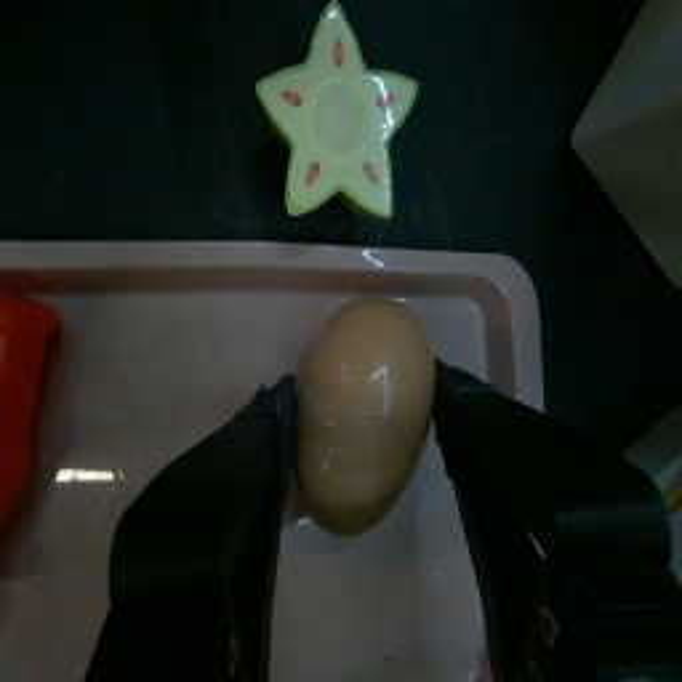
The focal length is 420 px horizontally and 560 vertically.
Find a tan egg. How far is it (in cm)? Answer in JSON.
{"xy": [366, 408], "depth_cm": 11.7}
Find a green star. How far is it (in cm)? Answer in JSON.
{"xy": [337, 107], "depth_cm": 11.9}
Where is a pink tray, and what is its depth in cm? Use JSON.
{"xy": [161, 321], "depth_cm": 13.6}
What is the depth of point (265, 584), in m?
0.105
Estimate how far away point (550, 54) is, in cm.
16.6
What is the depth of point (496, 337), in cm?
15.9
